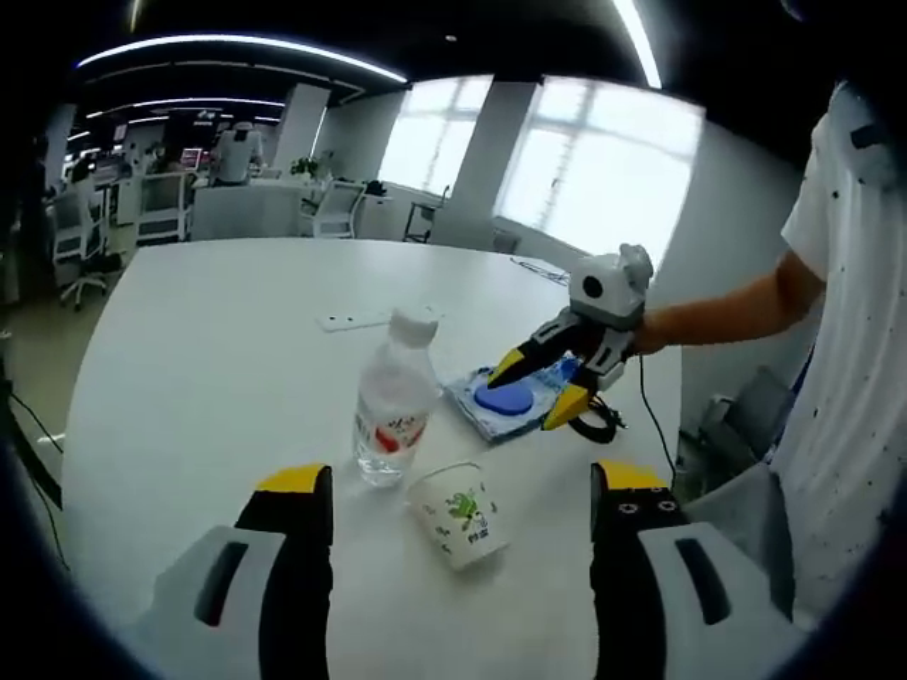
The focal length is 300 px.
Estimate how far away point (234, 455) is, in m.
0.212
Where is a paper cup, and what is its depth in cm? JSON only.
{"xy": [451, 503], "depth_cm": 20.8}
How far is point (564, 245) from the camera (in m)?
2.516
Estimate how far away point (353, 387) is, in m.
0.369
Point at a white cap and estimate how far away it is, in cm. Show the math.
Pixel: (414, 326)
Edge pixels: (390, 327), (437, 327)
Span in pixels = 437 - 390 = 47 px
Real span: about 3.2 cm
Depth = focal length * real span / span in pixels = 300 * 3.2 / 47 = 20.4 cm
